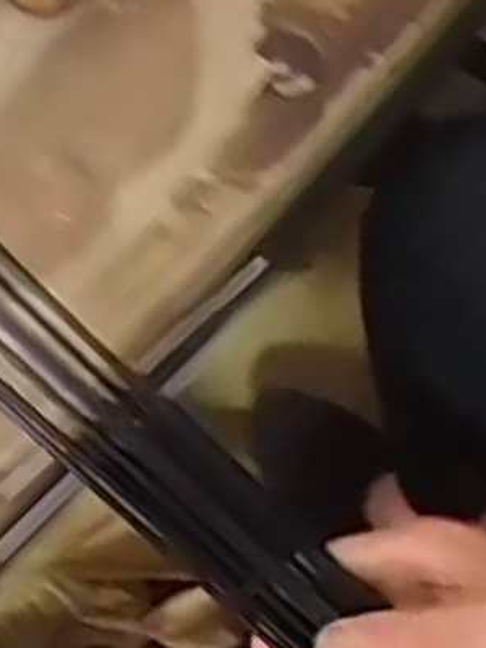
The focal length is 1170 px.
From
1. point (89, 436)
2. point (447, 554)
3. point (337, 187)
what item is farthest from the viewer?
point (337, 187)

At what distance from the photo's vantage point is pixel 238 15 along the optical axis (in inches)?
18.18

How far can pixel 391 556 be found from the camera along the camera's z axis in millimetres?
384

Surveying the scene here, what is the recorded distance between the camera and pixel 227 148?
1.429ft

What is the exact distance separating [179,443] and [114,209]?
11.4 centimetres

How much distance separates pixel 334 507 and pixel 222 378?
0.670 ft

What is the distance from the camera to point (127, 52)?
0.46 metres

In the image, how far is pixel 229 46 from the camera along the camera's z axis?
1.495 feet

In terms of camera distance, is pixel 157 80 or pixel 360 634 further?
pixel 157 80

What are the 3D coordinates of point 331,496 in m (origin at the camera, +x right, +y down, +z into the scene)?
(0.071, 0.139, 0.941)

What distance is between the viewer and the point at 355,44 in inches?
17.63

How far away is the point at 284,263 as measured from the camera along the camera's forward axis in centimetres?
108.2

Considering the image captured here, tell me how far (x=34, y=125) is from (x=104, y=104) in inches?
1.06

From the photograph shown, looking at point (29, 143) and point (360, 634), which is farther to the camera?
point (29, 143)

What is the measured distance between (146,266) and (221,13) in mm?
115

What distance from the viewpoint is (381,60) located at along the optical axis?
0.44m

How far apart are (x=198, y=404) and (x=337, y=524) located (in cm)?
21.3

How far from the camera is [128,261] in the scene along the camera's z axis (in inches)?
16.41

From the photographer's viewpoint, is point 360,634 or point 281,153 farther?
point 281,153

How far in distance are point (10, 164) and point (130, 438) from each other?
0.14m

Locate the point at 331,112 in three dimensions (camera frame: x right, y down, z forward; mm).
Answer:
(33, -79, 438)

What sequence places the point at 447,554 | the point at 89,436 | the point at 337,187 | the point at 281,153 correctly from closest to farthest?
1. the point at 89,436
2. the point at 447,554
3. the point at 281,153
4. the point at 337,187

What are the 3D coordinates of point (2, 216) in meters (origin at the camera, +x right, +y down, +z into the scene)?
(-0.085, -0.038, 0.427)
